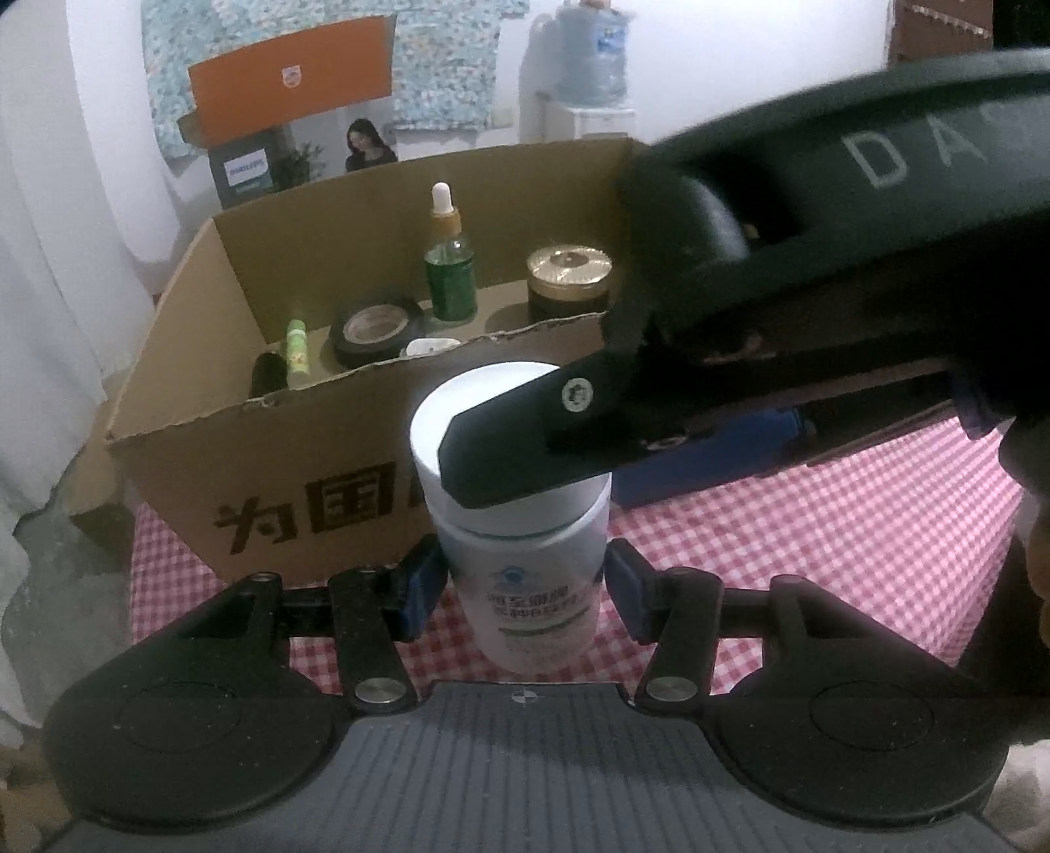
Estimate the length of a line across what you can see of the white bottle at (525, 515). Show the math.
Real size ≈ 4.1 cm
Opposite edges: (441, 545), (611, 486)
Size in the image = sqrt((611 - 441)^2 + (545 - 486)^2) = 180 px
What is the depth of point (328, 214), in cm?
29.1
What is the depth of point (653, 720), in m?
0.056
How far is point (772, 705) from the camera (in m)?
0.053
